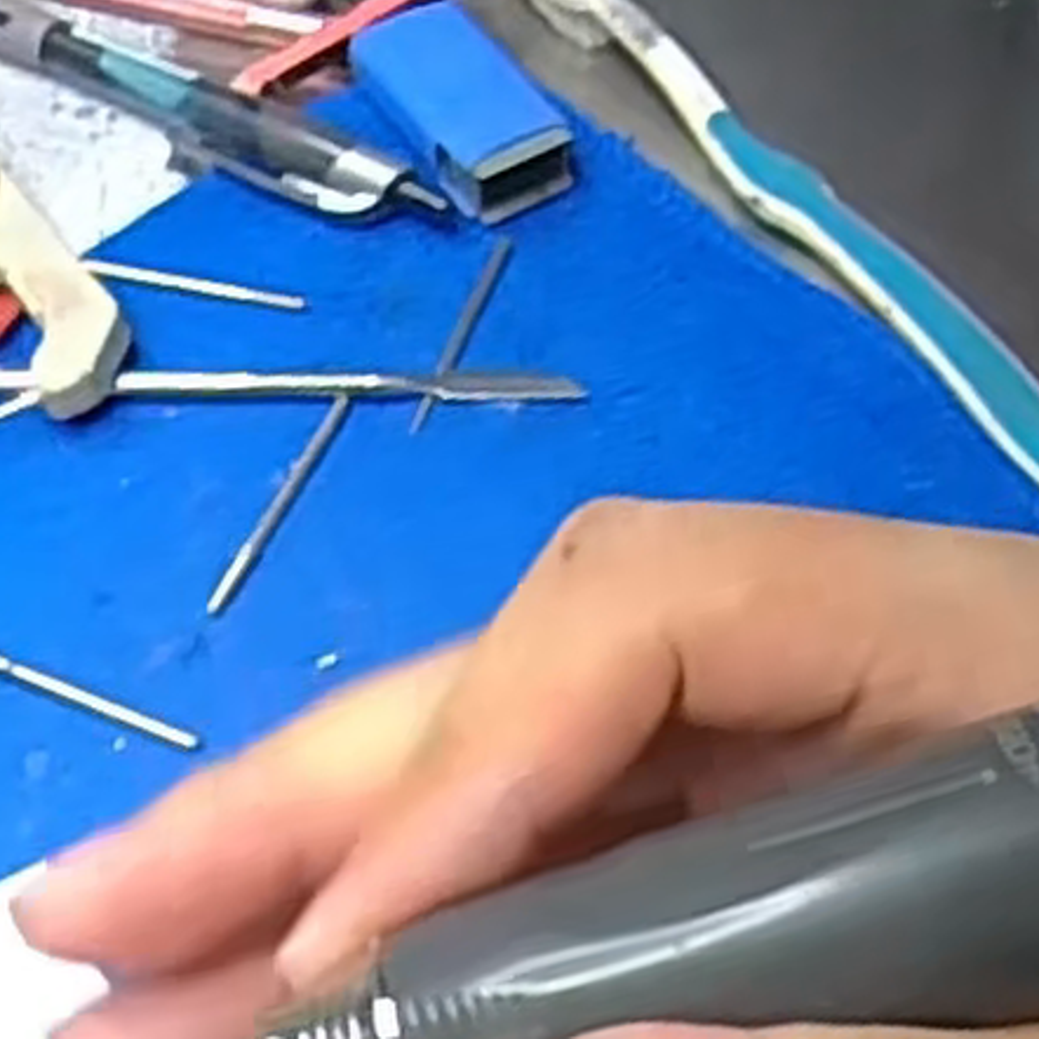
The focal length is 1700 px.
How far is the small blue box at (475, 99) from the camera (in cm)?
31.3
